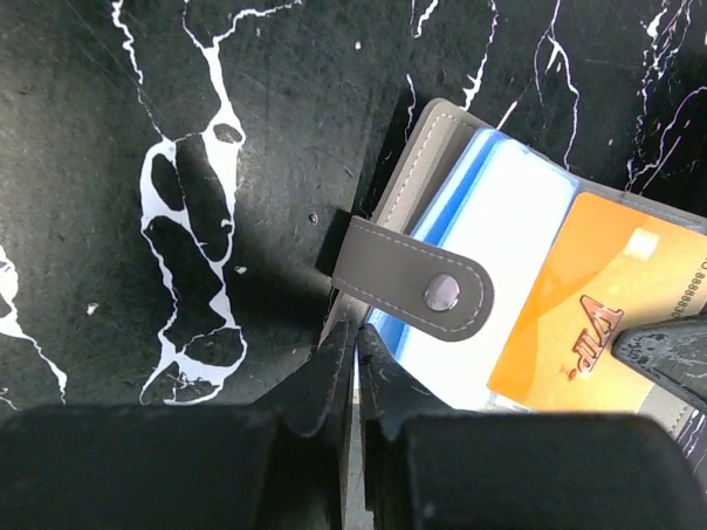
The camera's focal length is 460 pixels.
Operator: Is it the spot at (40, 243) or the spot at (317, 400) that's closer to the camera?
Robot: the spot at (317, 400)
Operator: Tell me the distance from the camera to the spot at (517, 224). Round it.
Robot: approx. 15 centimeters
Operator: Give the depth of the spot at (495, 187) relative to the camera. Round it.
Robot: approx. 14 centimeters
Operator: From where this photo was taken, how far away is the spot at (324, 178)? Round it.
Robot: approx. 13 centimeters
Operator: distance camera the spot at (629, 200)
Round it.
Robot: approx. 17 centimeters
